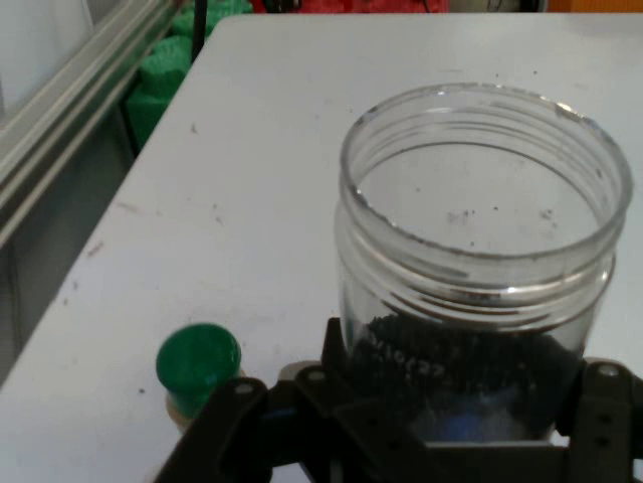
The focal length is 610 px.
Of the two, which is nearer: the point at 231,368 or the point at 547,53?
the point at 231,368

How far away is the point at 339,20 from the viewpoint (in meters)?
0.79

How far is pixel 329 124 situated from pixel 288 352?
28.3 cm

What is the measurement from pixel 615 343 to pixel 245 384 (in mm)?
318

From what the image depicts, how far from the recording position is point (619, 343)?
383mm

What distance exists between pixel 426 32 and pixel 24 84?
48.3 centimetres

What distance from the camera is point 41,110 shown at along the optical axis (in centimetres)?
67.1

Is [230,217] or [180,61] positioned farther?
[180,61]

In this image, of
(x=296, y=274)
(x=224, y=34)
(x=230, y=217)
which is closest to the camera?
(x=296, y=274)

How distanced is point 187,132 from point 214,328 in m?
0.37

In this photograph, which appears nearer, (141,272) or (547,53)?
(141,272)

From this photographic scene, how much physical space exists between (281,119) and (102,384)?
1.074 feet

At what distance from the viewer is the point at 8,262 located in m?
0.69

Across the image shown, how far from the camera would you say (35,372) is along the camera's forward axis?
1.275ft

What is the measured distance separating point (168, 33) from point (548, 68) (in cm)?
57.7

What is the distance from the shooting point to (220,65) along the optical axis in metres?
0.71

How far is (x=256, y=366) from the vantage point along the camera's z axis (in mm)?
382

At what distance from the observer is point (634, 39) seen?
70.9 centimetres

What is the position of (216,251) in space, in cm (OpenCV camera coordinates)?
(-8.1, 0.8, 46.6)

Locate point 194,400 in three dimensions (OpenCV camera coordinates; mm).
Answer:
(-54, 67, 257)

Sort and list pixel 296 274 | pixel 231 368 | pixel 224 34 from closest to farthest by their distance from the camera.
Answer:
pixel 231 368, pixel 296 274, pixel 224 34

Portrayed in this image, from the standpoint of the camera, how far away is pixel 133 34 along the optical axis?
0.84 meters

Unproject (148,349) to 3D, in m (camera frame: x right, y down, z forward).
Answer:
(-0.113, 0.071, 0.398)
